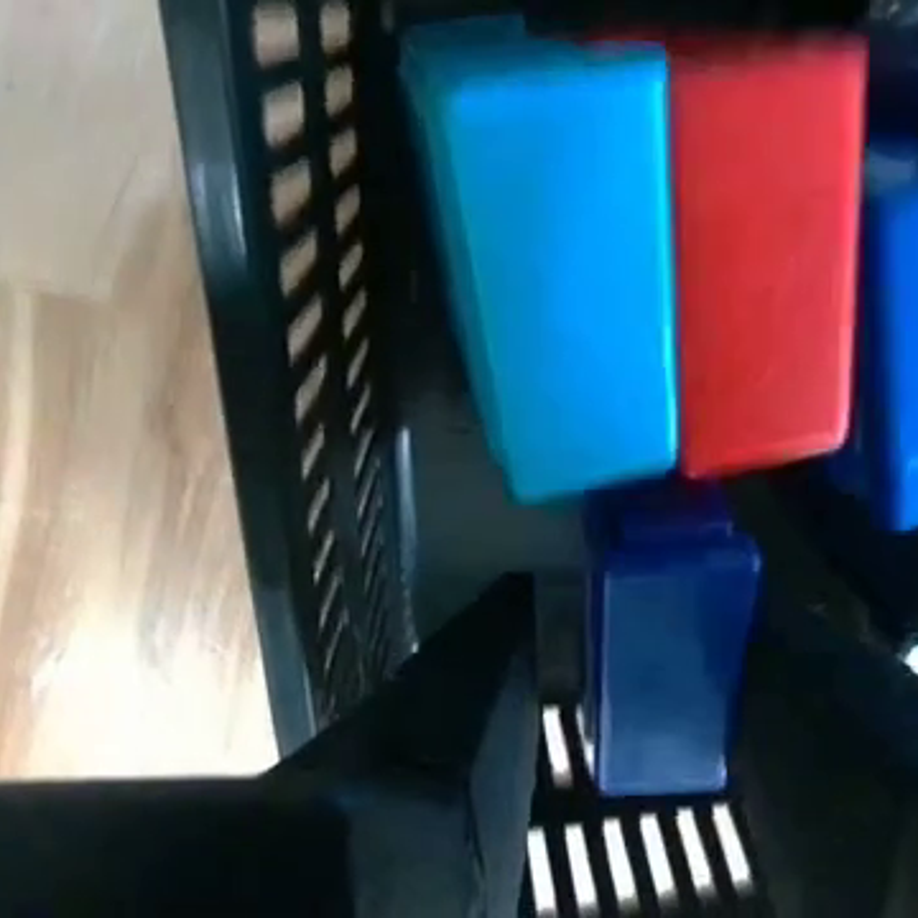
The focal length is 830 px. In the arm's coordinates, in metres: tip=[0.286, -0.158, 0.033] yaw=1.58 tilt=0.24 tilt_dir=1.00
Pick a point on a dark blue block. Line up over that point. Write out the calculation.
Dark blue block: pixel (671, 636)
Where the gripper would land: (640, 599)
Offset right in the picture ≈ -0.003 m
Offset up in the picture ≈ 0.010 m, after correcting for the viewing angle (in raw pixels, the point is below the landing spot)
Picture right, in the arm's axes = (cos(yaw), sin(yaw)) = (cos(1.58), sin(1.58)) = (-0.009, 1.000)
Picture up, in the arm's axes = (-sin(yaw), cos(yaw)) = (-1.000, -0.009)
Move = offset right · picture right + offset up · picture up = -0.003 · (-0.009, 1.000) + 0.010 · (-1.000, -0.009) = (-0.010, -0.003) m
Goal = tip + move = (0.286, -0.158) + (-0.010, -0.003) = (0.276, -0.161) m
Distance to move = √((-0.010)² + (-0.003)²) = 0.010 m
Already lined up (within 0.02 m)? 0.010 < 0.02, so yes
